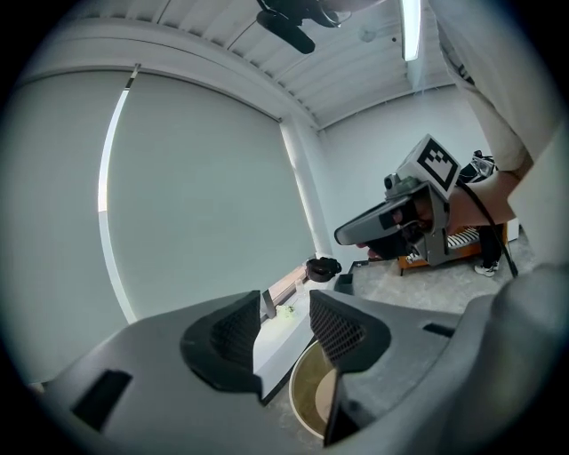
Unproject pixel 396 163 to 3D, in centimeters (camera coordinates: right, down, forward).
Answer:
(177.9, -97.6, 167.7)

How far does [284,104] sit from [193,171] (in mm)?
1512

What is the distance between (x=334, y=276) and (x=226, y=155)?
5.606ft

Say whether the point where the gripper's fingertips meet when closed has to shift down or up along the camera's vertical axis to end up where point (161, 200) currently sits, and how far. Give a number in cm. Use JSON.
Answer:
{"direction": "up", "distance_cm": 18.2}

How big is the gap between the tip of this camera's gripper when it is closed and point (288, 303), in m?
1.278

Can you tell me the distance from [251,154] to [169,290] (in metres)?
1.189

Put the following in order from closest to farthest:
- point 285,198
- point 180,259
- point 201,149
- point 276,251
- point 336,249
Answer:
point 180,259 → point 201,149 → point 276,251 → point 285,198 → point 336,249

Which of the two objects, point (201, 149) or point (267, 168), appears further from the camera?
point (267, 168)

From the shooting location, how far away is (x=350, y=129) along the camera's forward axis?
1928mm

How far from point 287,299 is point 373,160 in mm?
2402

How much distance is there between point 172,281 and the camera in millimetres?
537

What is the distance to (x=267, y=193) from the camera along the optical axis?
3.937 ft

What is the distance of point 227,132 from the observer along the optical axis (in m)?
0.941

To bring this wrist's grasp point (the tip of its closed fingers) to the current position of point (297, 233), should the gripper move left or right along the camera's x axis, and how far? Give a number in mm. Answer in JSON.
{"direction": "right", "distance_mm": 126}

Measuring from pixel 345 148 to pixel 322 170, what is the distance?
0.743 meters

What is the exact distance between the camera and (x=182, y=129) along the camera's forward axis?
0.655 metres

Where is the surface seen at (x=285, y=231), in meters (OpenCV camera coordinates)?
(0.007, 0.067, 1.310)

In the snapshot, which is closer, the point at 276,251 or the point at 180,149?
the point at 180,149

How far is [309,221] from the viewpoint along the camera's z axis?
66.19 inches

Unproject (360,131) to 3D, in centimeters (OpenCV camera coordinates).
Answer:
(129.7, -161.5, 185.0)

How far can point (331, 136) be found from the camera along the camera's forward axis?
83.97 inches

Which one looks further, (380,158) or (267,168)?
(380,158)

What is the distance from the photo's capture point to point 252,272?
0.934 metres

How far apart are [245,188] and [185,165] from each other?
1.532ft

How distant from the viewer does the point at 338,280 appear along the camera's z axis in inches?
61.31

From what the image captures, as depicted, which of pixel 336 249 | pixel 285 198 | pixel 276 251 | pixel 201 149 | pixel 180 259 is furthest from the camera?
pixel 336 249

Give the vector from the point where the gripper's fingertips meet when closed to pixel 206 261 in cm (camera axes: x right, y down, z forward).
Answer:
(-46.5, 16.3, 59.2)
